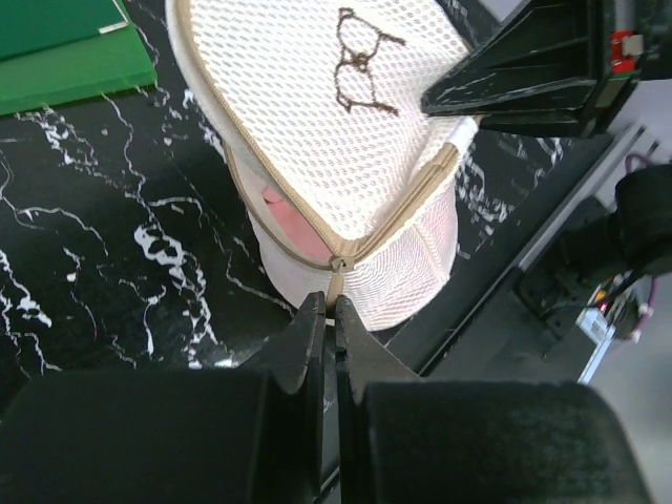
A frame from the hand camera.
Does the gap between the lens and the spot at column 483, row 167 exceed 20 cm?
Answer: yes
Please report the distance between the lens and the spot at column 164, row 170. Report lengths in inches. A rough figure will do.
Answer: approximately 13 in
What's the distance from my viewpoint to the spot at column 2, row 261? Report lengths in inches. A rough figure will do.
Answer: approximately 11 in
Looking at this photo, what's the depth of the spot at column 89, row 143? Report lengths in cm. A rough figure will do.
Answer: approximately 33 cm
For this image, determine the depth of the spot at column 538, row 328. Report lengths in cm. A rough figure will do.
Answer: approximately 41 cm
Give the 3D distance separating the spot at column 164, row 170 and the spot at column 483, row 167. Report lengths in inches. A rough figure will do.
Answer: approximately 13 in
